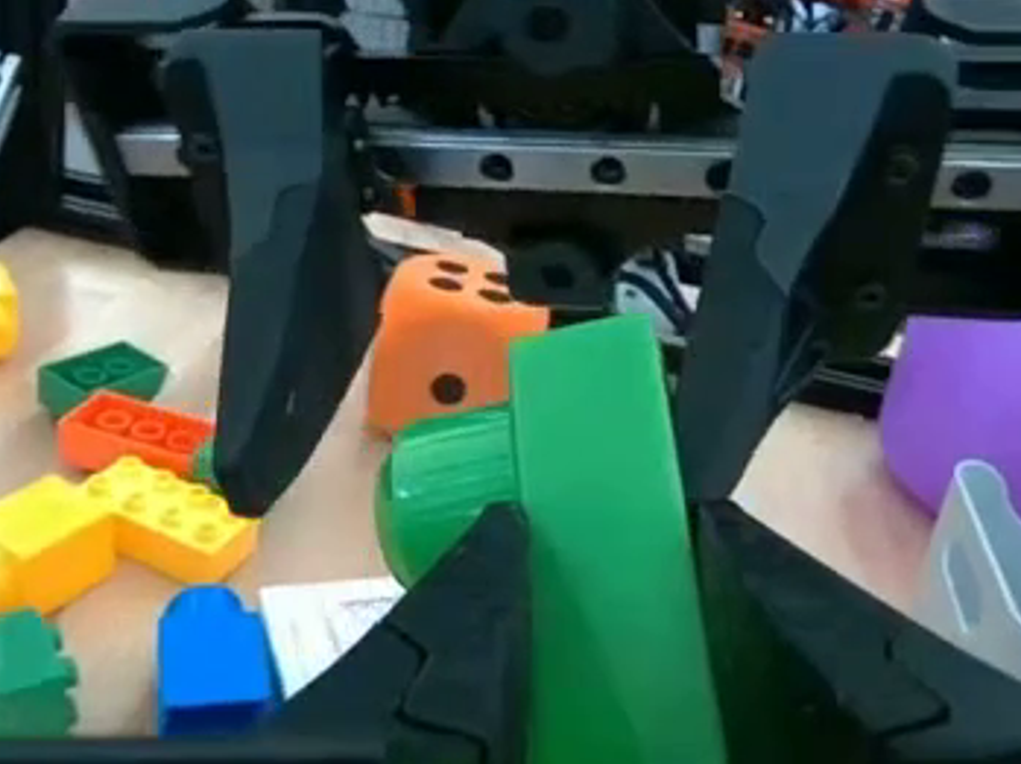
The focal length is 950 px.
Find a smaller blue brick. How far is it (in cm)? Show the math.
Location: (220, 689)
Opposite edges: (159, 661), (270, 661)
Apparent span = 270 - 159 = 111 px
Physical span ≈ 3.2 cm
Distance from the camera = focal length · physical span / apparent span = 950 · 3.2 / 111 = 27.4 cm
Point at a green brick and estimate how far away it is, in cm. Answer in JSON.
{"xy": [121, 370], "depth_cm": 43.9}
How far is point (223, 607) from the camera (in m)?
0.31
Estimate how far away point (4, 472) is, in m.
0.39
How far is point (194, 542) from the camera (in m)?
0.35
